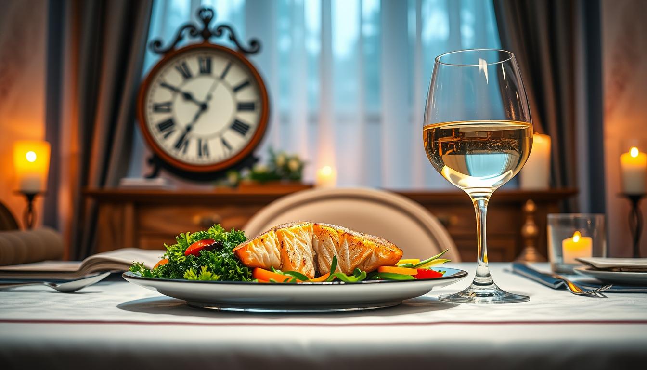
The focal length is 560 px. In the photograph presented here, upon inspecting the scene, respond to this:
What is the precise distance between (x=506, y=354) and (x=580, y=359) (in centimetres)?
4

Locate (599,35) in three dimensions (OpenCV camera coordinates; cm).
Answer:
(124, -67, 251)

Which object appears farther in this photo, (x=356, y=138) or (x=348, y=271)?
(x=356, y=138)

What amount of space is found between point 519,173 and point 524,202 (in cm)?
36

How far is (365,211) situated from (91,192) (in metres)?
1.31

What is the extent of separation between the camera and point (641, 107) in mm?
2383

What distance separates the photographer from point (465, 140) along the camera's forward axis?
1.75ft

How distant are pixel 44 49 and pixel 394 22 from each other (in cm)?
161

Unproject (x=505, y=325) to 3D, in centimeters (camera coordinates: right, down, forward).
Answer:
(12, 9, 37)

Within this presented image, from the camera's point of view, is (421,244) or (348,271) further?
(421,244)

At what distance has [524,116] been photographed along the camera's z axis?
0.53 meters

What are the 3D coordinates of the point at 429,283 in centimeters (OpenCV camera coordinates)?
(8, 8, 43)

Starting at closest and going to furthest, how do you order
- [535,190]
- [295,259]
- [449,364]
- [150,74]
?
[449,364], [295,259], [535,190], [150,74]

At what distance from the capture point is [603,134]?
247cm

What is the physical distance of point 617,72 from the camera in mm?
2387

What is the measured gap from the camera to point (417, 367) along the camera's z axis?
330 millimetres

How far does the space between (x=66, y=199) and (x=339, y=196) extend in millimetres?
1924

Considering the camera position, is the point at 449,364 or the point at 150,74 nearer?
the point at 449,364

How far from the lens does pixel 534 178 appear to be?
2.14 metres

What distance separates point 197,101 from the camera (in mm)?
2449

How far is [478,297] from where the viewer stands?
0.50 meters

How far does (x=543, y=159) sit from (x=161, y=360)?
2.07m

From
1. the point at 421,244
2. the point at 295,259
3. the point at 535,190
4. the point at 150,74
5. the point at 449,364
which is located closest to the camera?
the point at 449,364
